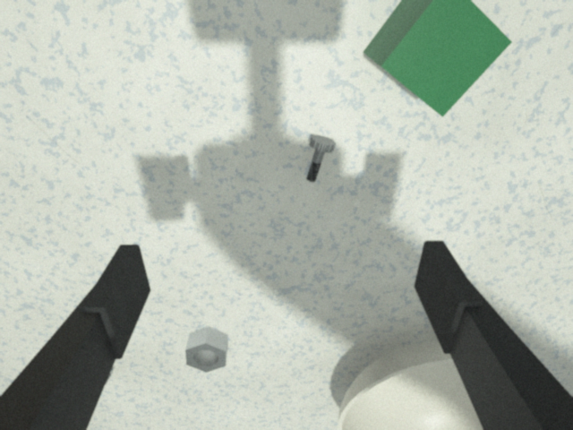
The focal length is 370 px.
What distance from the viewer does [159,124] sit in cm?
17.3

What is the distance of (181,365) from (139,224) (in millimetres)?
120

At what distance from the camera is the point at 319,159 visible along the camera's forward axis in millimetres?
176

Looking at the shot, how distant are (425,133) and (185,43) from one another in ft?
0.38

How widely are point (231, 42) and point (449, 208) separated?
139 mm

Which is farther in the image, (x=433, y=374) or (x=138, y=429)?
(x=138, y=429)

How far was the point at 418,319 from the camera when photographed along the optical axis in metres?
0.25

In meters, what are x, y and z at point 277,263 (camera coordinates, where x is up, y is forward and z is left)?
(-0.029, 0.219, 0.006)

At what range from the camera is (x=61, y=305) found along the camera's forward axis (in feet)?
0.76

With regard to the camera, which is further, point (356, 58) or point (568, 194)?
point (568, 194)

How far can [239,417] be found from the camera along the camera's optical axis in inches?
11.91

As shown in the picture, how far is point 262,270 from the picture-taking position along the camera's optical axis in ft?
0.73

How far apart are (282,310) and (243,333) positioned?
0.112 feet

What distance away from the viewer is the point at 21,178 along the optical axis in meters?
0.18

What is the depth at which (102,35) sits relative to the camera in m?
0.15

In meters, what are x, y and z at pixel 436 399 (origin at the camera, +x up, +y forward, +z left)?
(-0.144, 0.291, -0.117)
